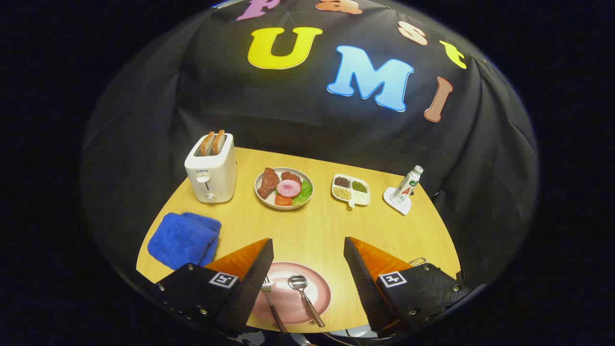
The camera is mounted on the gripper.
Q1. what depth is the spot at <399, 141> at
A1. roughly 65.6 cm

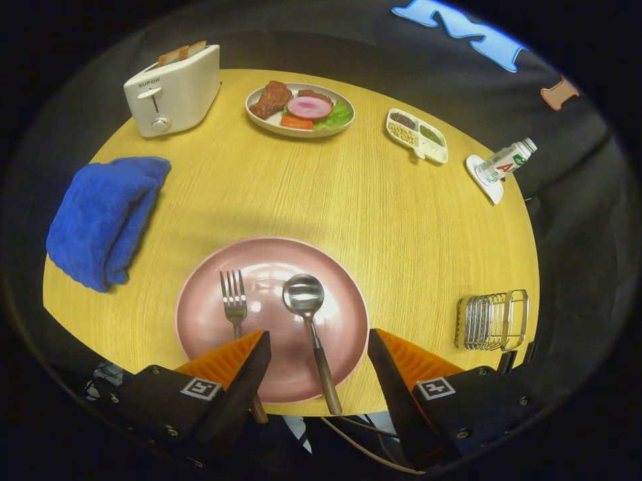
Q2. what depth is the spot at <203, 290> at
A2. roughly 20.2 cm

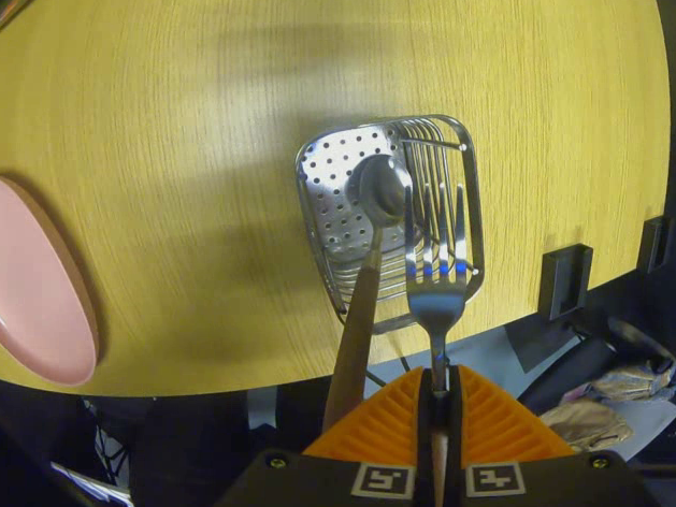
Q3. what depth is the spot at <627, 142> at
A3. roughly 25.6 cm

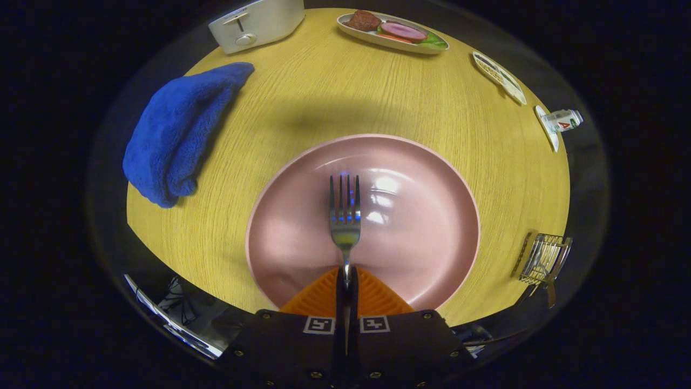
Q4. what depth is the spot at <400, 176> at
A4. roughly 14.5 cm

